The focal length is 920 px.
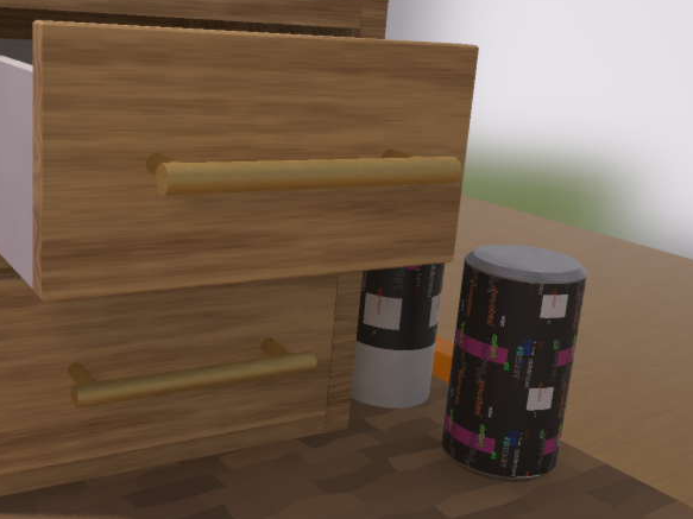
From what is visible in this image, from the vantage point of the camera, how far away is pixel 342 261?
0.398m

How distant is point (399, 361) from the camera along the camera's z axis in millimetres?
595

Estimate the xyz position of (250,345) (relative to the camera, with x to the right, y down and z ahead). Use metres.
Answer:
(-0.052, 0.046, 0.496)

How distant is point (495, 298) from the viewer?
0.495 meters

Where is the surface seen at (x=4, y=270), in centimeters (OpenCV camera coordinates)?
(-24.8, 0.8, 65.1)

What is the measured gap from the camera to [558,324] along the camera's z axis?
1.630 feet

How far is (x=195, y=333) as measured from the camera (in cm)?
47.5

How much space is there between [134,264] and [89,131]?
0.054 metres

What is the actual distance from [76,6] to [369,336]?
28.3 centimetres

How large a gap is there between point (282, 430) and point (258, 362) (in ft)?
0.299

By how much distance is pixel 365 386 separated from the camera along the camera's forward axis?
0.603 metres

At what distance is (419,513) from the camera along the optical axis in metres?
0.478

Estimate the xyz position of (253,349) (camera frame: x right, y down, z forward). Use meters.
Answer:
(-0.050, 0.049, 0.498)

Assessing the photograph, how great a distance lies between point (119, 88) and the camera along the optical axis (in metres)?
0.323

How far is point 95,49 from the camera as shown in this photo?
0.314 meters
